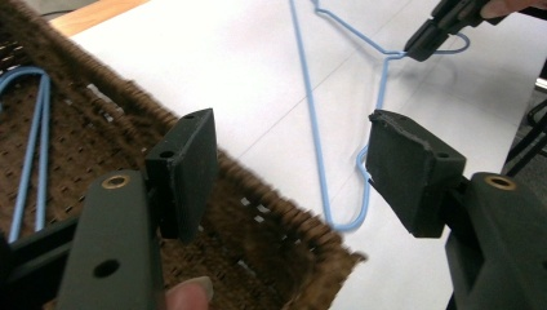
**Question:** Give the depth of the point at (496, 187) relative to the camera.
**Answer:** The point at (496, 187) sits 0.070 m from the camera.

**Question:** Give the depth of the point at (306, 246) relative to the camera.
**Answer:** The point at (306, 246) sits 0.112 m from the camera.

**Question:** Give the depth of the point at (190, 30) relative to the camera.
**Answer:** The point at (190, 30) sits 0.376 m from the camera.

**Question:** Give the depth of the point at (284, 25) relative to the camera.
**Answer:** The point at (284, 25) sits 0.392 m from the camera.

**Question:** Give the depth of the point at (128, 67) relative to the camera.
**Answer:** The point at (128, 67) sits 0.329 m from the camera.

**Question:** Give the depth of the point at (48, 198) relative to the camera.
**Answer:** The point at (48, 198) sits 0.229 m from the camera.

